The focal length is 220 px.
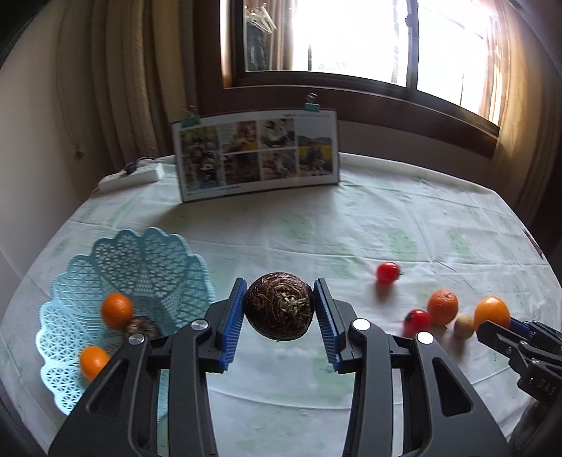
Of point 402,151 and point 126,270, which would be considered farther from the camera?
point 402,151

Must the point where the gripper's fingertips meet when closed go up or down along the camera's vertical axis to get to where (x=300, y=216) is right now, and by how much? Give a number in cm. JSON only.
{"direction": "up", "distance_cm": 5.7}

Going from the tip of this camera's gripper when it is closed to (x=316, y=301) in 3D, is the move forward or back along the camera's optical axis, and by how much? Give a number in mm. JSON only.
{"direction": "back", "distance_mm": 20}

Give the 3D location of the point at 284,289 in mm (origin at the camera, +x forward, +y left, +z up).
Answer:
(112, -3, -31)

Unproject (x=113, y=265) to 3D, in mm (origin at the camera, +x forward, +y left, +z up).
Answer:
(203, 200, -42)

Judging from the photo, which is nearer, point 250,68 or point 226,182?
point 226,182

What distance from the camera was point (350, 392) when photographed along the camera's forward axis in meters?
0.136

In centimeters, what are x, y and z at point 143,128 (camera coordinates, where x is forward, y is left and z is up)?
(58.1, 46.9, 35.6)

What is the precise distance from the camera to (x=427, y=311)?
17.7 cm

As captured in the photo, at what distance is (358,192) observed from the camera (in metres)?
0.375

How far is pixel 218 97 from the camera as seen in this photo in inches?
26.29

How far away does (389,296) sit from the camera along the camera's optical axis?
0.209m

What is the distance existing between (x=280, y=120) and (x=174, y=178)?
0.873ft

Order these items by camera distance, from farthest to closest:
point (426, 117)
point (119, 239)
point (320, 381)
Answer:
1. point (426, 117)
2. point (119, 239)
3. point (320, 381)

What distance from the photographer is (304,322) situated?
4.15 inches

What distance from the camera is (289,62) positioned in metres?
0.703

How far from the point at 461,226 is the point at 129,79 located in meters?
1.004

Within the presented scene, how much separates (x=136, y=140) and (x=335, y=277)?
822 millimetres

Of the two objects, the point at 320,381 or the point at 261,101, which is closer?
the point at 320,381

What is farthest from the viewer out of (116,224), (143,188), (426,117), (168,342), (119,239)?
(426,117)

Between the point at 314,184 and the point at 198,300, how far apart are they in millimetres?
295

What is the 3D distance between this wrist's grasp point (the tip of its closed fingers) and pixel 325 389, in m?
0.104

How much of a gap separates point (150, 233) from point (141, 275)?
0.052 m

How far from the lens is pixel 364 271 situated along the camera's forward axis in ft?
0.779

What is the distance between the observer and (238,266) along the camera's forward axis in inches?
9.69

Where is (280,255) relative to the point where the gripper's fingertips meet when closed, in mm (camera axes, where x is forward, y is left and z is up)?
(129, -2, 5)

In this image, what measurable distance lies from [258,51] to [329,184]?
73.2cm
